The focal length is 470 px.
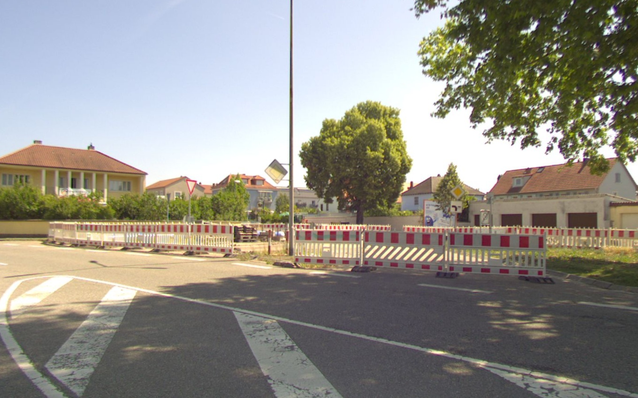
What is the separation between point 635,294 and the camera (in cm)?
857

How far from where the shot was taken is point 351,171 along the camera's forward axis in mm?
41744

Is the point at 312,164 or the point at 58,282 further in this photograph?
the point at 312,164

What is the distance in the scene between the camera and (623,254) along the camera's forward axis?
681 inches

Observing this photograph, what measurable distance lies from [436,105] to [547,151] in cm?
538

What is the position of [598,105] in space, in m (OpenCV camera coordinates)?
(9.58, -3.13, 16.01)

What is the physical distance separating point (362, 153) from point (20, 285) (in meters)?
33.3

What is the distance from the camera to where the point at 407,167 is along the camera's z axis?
1712 inches

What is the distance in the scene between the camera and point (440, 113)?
14.9 metres

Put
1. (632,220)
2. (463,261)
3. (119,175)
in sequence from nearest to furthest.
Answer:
(463,261)
(632,220)
(119,175)

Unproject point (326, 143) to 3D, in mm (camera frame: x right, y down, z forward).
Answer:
(710, -5117, 44031)

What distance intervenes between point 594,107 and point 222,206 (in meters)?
28.1

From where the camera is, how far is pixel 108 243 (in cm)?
2023

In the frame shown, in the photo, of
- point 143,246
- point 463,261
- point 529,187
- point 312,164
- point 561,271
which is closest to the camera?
point 561,271

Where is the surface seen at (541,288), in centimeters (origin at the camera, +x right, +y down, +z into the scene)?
(443, 174, 927)

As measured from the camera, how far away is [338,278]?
34.2 feet

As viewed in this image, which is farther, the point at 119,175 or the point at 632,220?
the point at 119,175

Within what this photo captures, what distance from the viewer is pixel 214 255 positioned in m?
16.7

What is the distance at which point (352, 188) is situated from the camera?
1794 inches

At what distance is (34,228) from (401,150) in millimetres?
30099

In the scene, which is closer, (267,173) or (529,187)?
(267,173)

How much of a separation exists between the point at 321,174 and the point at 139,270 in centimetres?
3297

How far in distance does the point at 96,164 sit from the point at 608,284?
5538 cm
